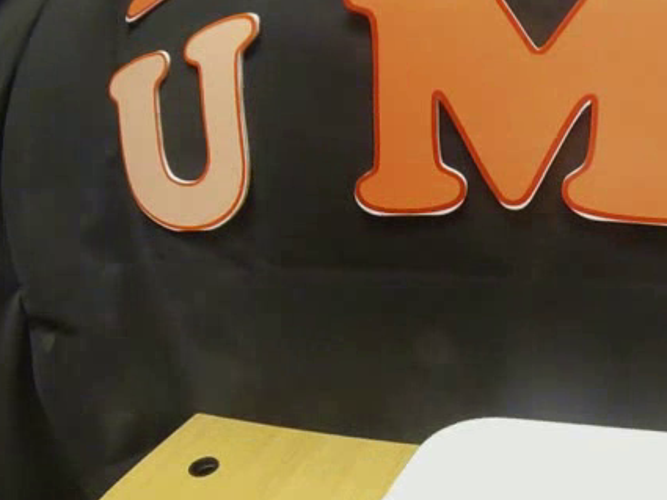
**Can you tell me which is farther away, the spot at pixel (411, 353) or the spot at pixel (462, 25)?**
The spot at pixel (411, 353) lies farther out.

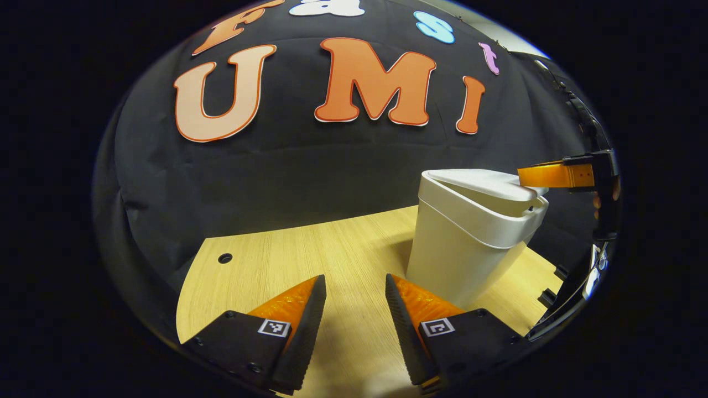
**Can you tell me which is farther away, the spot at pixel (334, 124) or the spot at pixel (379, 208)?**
The spot at pixel (379, 208) lies farther out.

